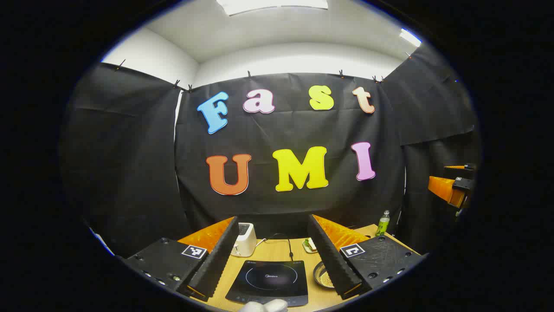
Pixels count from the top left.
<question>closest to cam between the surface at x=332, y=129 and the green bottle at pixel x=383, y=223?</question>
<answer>green bottle at pixel x=383, y=223</answer>
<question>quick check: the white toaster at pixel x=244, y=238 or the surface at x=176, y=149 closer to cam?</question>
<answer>white toaster at pixel x=244, y=238</answer>
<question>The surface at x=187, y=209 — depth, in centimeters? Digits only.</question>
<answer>80.5</answer>
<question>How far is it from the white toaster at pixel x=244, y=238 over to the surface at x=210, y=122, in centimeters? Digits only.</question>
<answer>86.2</answer>
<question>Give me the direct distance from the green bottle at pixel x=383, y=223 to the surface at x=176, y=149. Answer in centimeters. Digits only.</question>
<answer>145.9</answer>
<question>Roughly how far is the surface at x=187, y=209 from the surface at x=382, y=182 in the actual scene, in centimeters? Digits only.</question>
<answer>147.3</answer>
